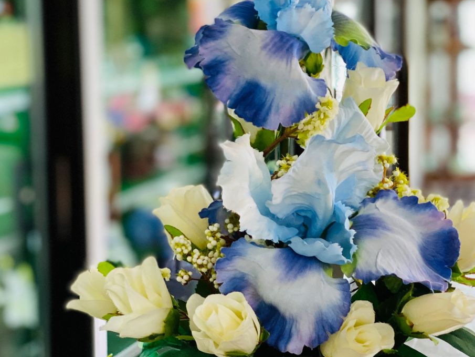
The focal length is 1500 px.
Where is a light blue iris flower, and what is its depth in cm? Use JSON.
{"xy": [324, 231], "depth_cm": 111.1}
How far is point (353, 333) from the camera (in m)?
1.091
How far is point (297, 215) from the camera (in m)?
1.106
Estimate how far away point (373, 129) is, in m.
1.140
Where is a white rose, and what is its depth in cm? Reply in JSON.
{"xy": [349, 348], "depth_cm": 109.1}
